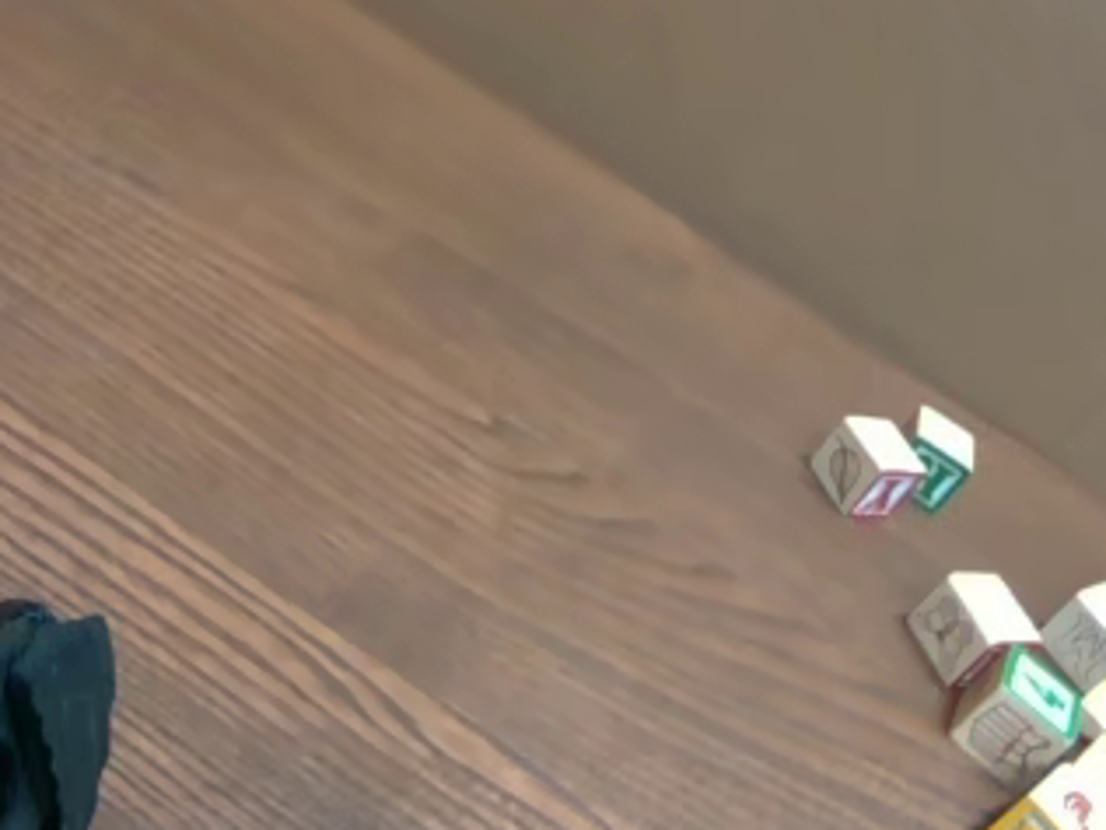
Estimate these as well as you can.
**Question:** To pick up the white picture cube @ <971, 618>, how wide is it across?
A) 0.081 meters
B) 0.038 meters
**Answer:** B)

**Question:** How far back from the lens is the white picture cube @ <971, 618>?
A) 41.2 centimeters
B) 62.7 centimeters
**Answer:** A)

